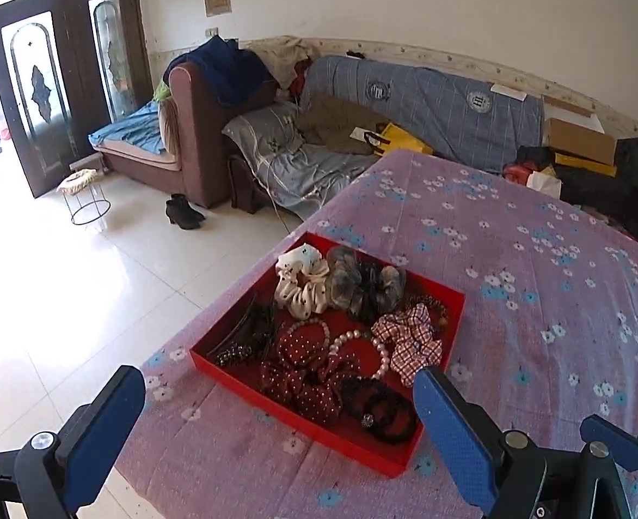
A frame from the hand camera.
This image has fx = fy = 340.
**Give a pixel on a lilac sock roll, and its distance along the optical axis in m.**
no lilac sock roll in this image

**Estimate the distance from the camera to pixel (26, 379). Give it in m.**
1.01

**How far off is pixel (242, 46) from whoever took this picture, in m?**
1.69

